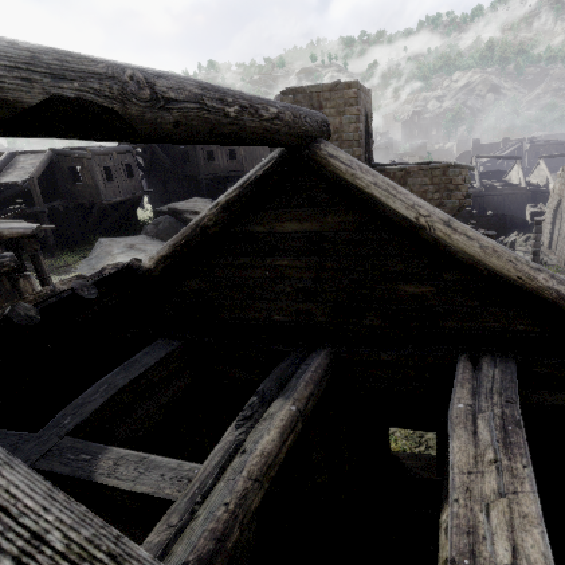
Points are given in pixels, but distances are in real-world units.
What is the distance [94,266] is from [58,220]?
8353mm

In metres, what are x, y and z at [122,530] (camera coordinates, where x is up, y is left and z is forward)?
(-2.18, 1.37, 3.92)

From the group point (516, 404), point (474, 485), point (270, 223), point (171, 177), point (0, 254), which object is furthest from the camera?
point (171, 177)

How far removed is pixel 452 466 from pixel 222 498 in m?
1.81

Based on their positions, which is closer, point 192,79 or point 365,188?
point 192,79

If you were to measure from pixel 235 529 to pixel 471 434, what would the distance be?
6.70 feet

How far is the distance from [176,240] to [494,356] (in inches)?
165

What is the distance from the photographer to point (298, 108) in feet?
14.9

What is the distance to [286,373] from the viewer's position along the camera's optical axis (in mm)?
5035

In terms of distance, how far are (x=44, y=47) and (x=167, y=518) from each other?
3091mm

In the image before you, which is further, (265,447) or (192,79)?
(265,447)

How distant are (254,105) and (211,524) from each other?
10.9ft

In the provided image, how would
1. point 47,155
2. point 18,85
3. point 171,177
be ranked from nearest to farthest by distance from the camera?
1. point 18,85
2. point 47,155
3. point 171,177

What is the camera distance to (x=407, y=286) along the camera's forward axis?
4967 millimetres

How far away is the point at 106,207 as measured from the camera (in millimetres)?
28599

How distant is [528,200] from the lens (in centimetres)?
4221

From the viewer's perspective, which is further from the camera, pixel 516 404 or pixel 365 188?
pixel 365 188

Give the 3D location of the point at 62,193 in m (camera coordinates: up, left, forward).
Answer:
(5.33, 13.06, 27.65)

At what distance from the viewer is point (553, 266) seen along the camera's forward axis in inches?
1131

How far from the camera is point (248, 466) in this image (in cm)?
368

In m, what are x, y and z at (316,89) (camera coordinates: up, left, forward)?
(10.29, -1.88, 22.94)

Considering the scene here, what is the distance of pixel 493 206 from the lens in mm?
43248

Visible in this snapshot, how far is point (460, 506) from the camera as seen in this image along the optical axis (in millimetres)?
2886
